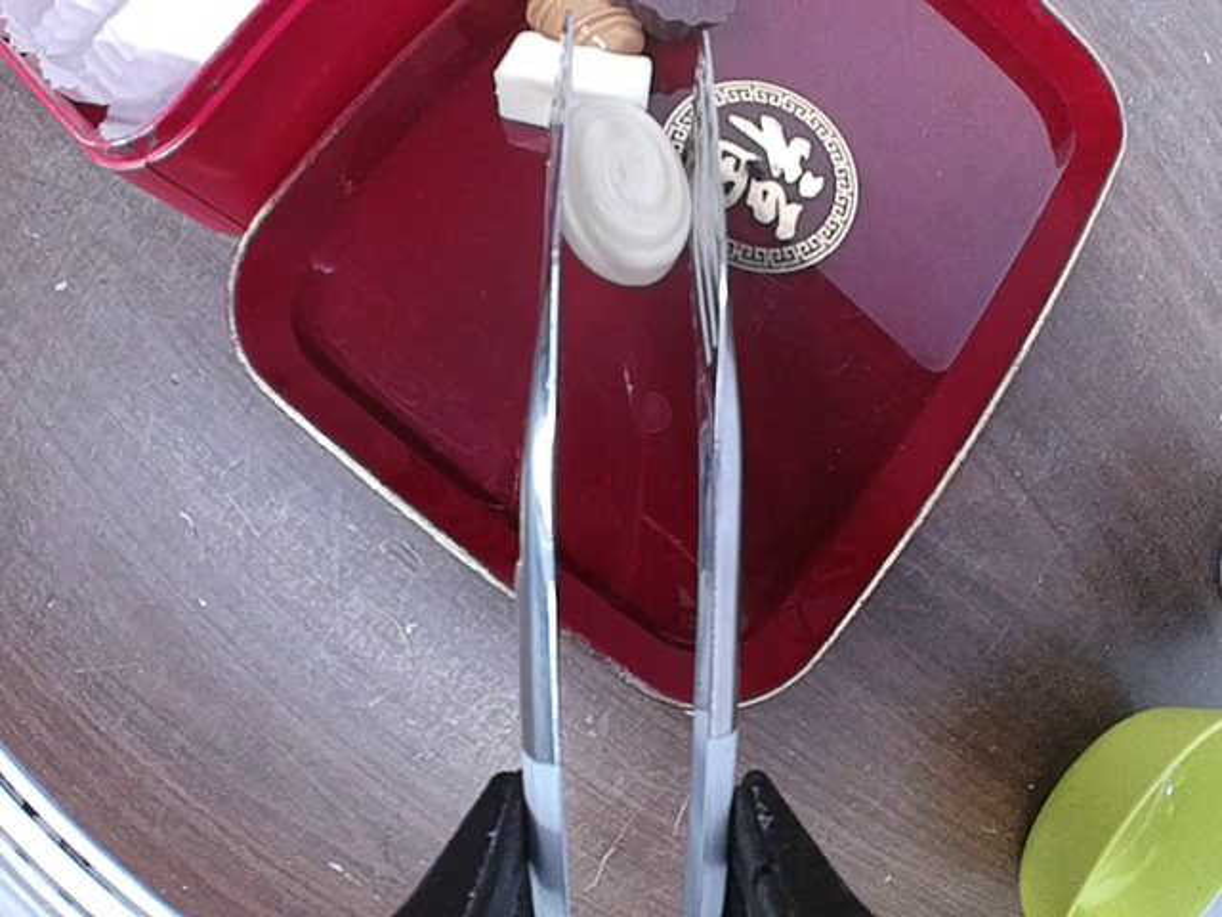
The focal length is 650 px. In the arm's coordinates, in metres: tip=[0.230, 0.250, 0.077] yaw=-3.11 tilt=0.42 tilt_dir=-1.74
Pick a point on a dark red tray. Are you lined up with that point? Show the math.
Dark red tray: pixel (388, 272)
Going straight down, the gripper lands at: (607, 668)
Gap right in the picture: about -0.052 m
Gap up in the picture: about 0.101 m
Picture right, in the arm's axes = (cos(yaw), sin(yaw)) = (cos(-3.11), sin(-3.11)) = (-1.000, -0.032)
Picture up, in the arm's axes = (-sin(yaw), cos(yaw)) = (0.032, -1.000)
Move = gap right * picture right + gap up * picture up = -0.052 * (-1.000, -0.032) + 0.101 * (0.032, -1.000) = (0.055, -0.099) m
Target = tip + move = (0.230, 0.250) + (0.055, -0.099) = (0.285, 0.151) m
Distance to move = sqrt(0.055^2 + (-0.099)^2) = 0.113 m
Lined up (within 0.02 m)? 0.113 >= 0.02, so no
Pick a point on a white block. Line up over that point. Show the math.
White block: pixel (527, 71)
Going straight down, the gripper lands at: (607, 668)
Gap right in the picture: about -0.017 m
Gap up in the picture: about 0.143 m
Picture right, in the arm's axes = (cos(yaw), sin(yaw)) = (cos(-3.11), sin(-3.11)) = (-1.000, -0.032)
Picture up, in the arm's axes = (-sin(yaw), cos(yaw)) = (0.032, -1.000)
Move = gap right * picture right + gap up * picture up = -0.017 * (-1.000, -0.032) + 0.143 * (0.032, -1.000) = (0.022, -0.142) m
Target = tip + move = (0.230, 0.250) + (0.022, -0.142) = (0.252, 0.108) m
Distance to move = sqrt(0.022^2 + (-0.142)^2) = 0.144 m
Lined up to begin with (within 0.02 m)? 0.144 >= 0.02, so no
